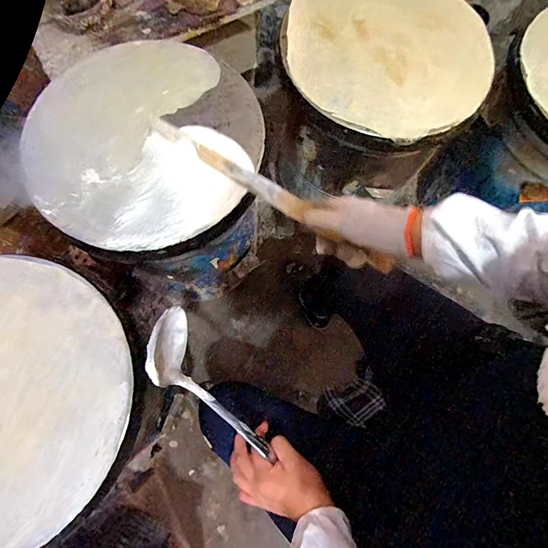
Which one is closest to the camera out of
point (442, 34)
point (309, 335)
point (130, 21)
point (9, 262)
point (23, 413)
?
point (23, 413)

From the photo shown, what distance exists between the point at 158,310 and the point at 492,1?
1.527m

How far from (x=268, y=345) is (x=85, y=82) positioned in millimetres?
852

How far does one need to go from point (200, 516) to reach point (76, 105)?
1110 mm

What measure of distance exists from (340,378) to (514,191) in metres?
0.702

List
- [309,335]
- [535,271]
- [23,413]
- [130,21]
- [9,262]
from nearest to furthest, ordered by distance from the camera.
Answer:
1. [535,271]
2. [23,413]
3. [9,262]
4. [130,21]
5. [309,335]

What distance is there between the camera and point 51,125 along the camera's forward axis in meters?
0.557

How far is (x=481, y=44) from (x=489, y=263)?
1.633 ft

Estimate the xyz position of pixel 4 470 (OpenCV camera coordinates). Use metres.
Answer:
(-0.337, 0.246, 0.421)

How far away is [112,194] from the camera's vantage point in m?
0.524

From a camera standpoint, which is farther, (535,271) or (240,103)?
(240,103)

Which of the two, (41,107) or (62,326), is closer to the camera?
(62,326)

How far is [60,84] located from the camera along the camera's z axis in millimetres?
565

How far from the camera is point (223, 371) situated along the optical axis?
3.715 feet

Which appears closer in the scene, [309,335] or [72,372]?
[72,372]

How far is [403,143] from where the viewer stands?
0.570 metres

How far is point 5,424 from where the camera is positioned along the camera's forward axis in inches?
17.15

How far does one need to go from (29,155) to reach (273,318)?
80.5 cm

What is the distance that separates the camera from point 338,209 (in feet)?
1.450

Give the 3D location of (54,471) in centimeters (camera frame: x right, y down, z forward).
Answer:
(-27.4, 24.6, 42.0)

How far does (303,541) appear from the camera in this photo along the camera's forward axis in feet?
1.257

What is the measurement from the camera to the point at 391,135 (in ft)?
1.853

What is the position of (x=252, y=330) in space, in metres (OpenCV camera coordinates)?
(-0.074, 0.194, 1.146)
